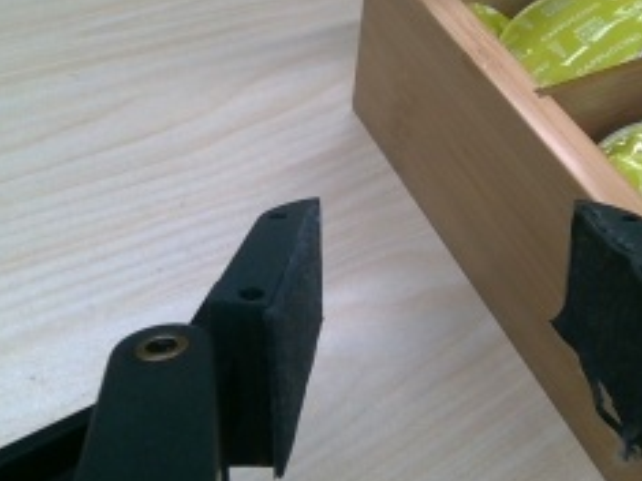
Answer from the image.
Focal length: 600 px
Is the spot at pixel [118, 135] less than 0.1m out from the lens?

no

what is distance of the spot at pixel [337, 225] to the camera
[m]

0.215m

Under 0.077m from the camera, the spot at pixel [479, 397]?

no

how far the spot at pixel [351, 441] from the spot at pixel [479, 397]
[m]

0.042m

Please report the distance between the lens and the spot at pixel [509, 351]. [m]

0.189m

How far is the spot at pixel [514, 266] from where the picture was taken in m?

0.174m

